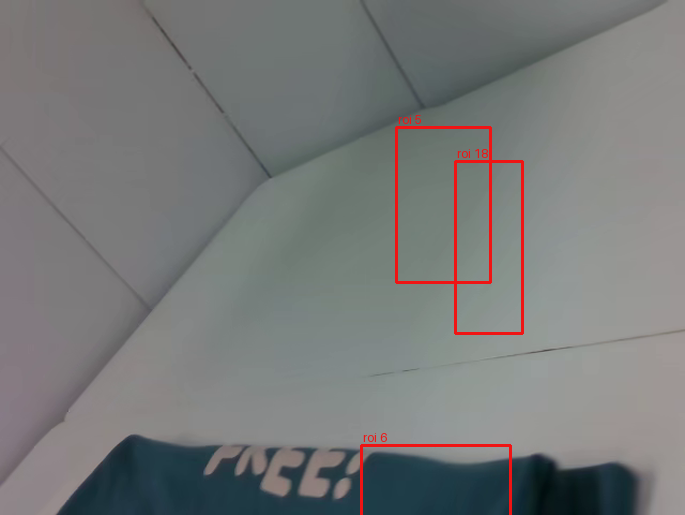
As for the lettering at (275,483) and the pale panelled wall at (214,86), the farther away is the pale panelled wall.
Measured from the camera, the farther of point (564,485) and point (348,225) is point (348,225).
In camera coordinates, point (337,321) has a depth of 634 millimetres.
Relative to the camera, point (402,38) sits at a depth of 946 millimetres.
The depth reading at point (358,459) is 452 millimetres.
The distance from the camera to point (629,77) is 686 millimetres.
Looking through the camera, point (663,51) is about 690 millimetres away.
